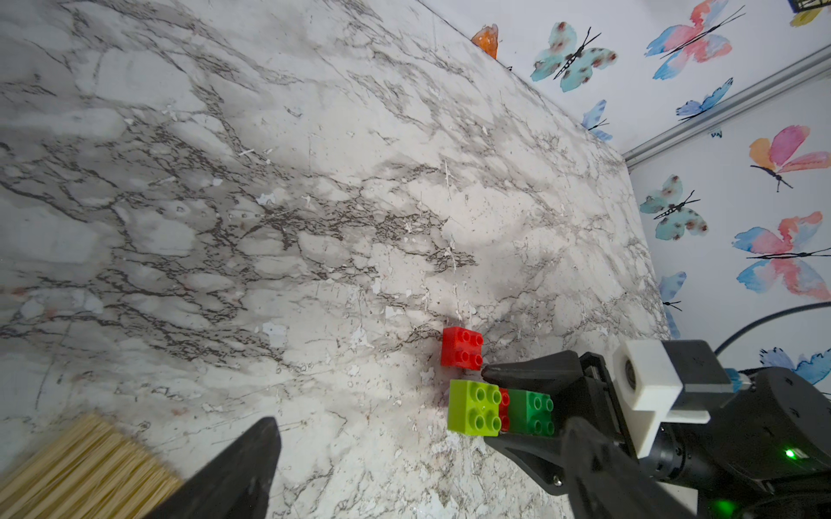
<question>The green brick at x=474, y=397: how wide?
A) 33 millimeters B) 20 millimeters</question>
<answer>A</answer>
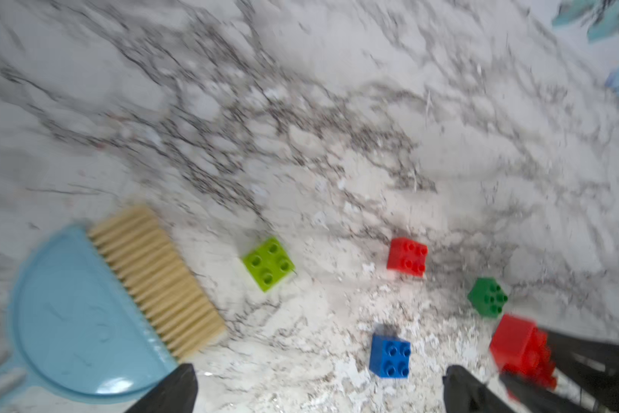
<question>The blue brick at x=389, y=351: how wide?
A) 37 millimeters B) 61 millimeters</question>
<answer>A</answer>
